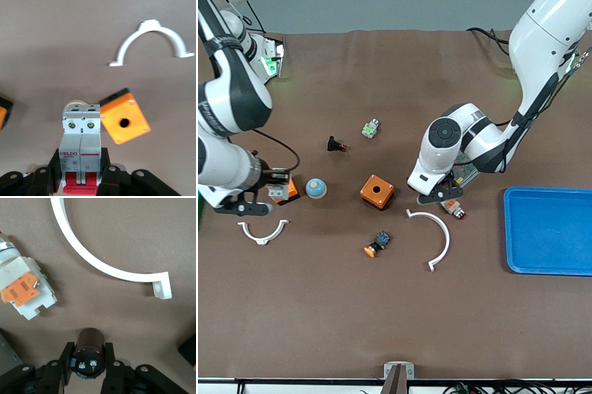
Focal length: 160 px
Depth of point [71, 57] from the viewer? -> 31.5 centimeters
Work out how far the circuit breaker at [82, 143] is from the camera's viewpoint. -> 13.8 centimeters
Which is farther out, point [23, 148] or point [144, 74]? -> point [23, 148]
